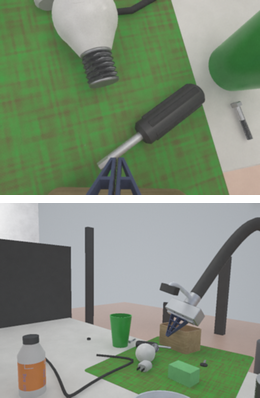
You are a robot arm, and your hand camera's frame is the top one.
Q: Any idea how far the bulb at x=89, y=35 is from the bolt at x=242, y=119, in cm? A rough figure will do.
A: 17
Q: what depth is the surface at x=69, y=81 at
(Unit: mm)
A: 181
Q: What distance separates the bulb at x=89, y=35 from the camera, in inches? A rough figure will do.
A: 6
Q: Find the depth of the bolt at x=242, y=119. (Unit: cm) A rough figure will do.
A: 20
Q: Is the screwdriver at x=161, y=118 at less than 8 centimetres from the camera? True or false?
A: False
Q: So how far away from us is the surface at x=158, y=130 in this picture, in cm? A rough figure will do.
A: 17
